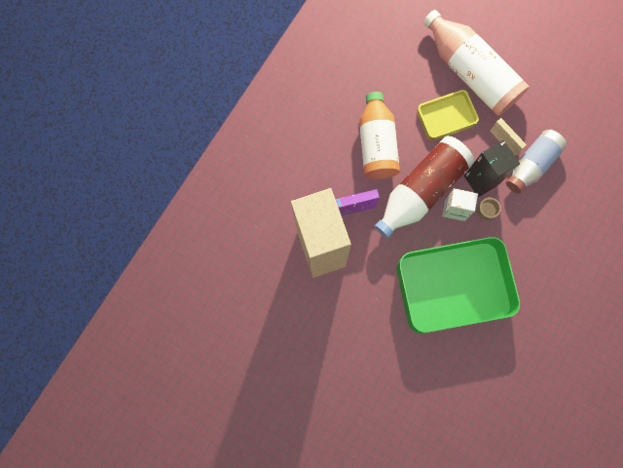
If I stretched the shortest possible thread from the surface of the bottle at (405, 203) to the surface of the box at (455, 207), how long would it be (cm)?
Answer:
0.6 cm.
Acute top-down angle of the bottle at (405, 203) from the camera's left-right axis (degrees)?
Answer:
46°.
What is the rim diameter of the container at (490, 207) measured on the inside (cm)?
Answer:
3.0 cm.
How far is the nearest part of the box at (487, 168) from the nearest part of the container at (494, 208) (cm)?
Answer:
1.0 cm.
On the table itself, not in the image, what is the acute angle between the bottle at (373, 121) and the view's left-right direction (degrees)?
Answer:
86°.
